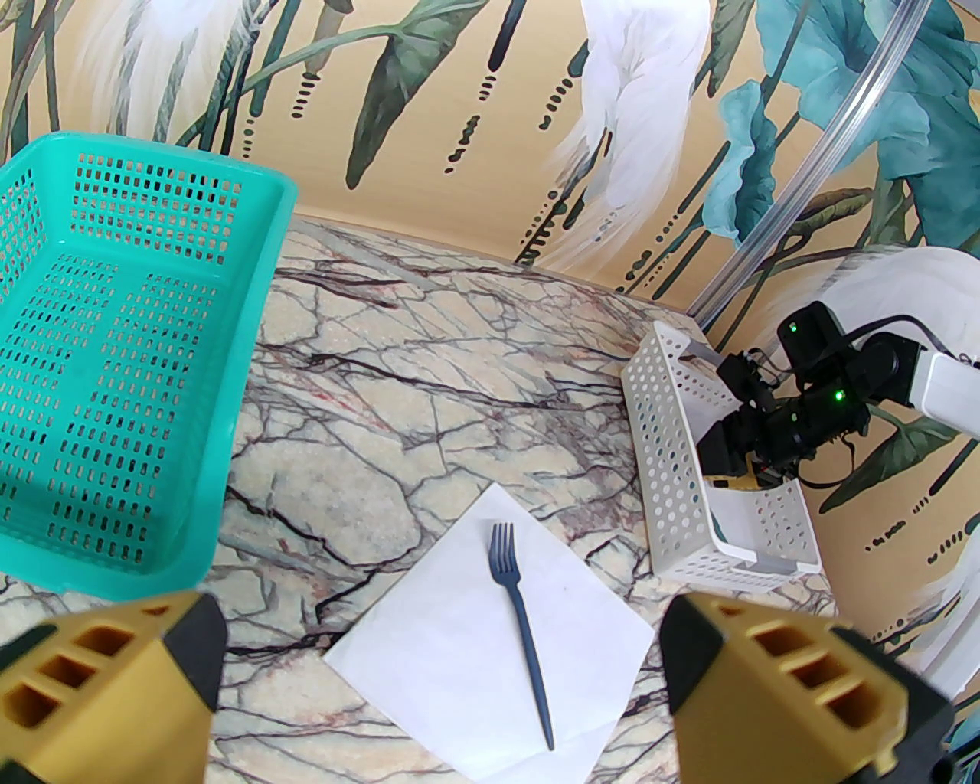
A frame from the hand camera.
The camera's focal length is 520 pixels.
How far away along the pointing direction is the napkin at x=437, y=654 from the gripper fingertips in m? No need to be exact. 0.12
What's the left/right, up/down, in/out move that gets the jaws onto the teal basket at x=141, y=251 in m? No need to be exact. Count left and down and forward as positive. (+0.25, -0.01, +0.34)
Is the fork within a radius of 0.5 m around the gripper fingertips? yes
To line the hand up with the napkin, how far left or right, and how far up or down in m? No need to be exact. Use signs: + is left and down. (-0.01, +0.21)
